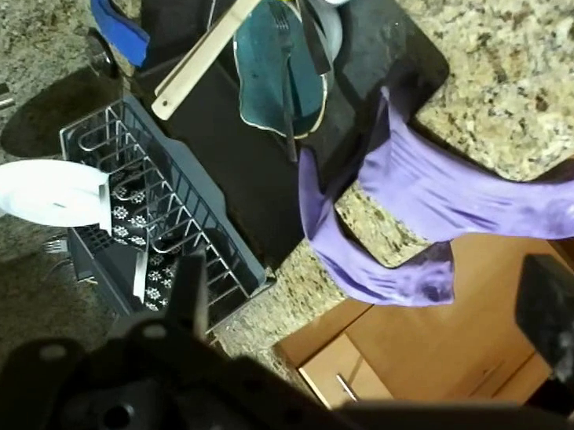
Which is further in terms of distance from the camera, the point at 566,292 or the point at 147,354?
the point at 566,292

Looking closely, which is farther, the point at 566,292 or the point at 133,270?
the point at 133,270

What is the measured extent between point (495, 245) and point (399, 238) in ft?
2.939

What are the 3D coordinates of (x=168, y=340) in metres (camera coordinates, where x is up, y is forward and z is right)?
(-0.025, 0.111, -0.023)

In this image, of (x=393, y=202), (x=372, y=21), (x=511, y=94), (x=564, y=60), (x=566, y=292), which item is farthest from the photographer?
(x=372, y=21)

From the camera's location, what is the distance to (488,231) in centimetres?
47.1

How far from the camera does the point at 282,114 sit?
0.769 metres

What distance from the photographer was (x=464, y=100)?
16.27 inches

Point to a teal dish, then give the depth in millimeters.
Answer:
[261,68], 776 millimeters

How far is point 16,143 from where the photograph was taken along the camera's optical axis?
111.6 centimetres

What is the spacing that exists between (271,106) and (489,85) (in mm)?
423

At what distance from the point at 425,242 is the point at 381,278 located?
112mm

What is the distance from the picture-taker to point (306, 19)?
595 mm

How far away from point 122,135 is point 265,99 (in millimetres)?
258

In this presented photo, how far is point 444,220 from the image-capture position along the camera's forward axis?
1.601 ft

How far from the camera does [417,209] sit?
1.641 feet

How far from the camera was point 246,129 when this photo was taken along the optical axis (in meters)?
0.872

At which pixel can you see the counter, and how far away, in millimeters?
(544, 21), 339 millimeters

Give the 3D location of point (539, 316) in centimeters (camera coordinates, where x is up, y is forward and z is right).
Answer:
(-2.6, 15.1, 6.4)

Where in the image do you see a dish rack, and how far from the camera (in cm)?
(199, 180), 84.5 cm
